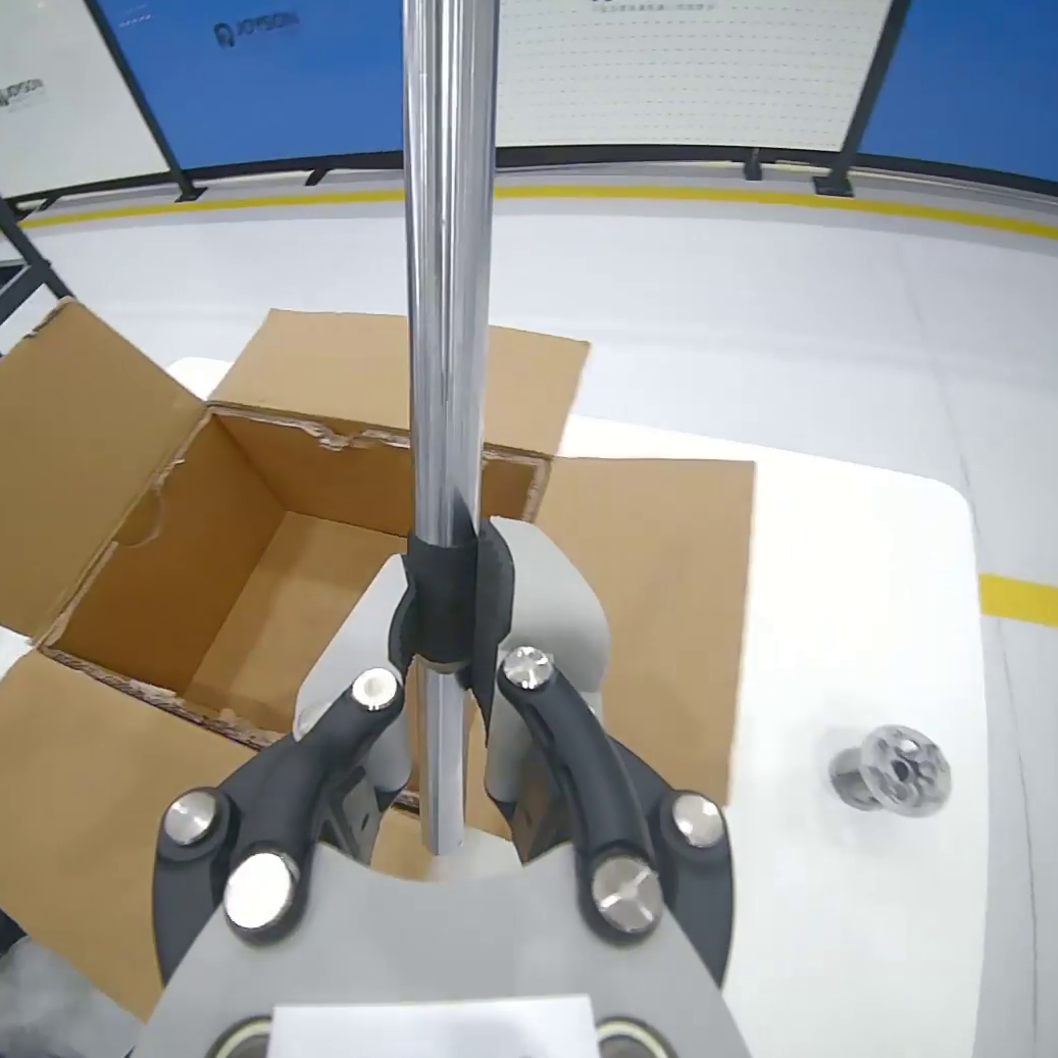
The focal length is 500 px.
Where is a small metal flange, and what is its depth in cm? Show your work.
Pixel: (892, 770)
Edges: (885, 811), (897, 726)
Size in pixels = √((897 - 885)² + (811 - 726)²) = 86 px
Actual size ≈ 5.5 cm
Distance = focal length × actual size / size in pixels = 500 × 5.5 / 86 = 32.0 cm
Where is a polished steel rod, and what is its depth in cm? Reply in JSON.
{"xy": [445, 303], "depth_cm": 9.6}
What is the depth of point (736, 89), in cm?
161.6
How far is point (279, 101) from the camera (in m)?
1.953
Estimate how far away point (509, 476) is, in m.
0.358
